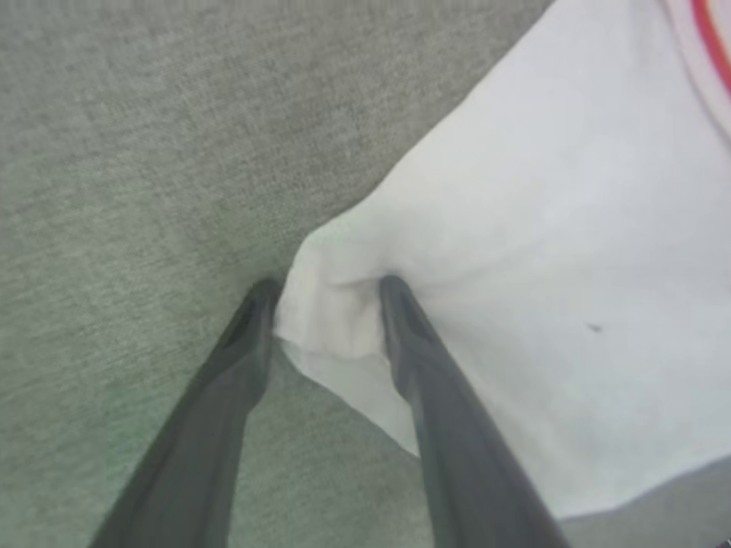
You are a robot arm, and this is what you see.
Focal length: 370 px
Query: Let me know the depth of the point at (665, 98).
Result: Roughly 3.8 inches.
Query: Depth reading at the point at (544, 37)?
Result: I'd estimate 3.4 inches.
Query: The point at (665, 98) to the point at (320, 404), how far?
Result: Around 4.8 inches, point to point.
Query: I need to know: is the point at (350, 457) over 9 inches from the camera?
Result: no
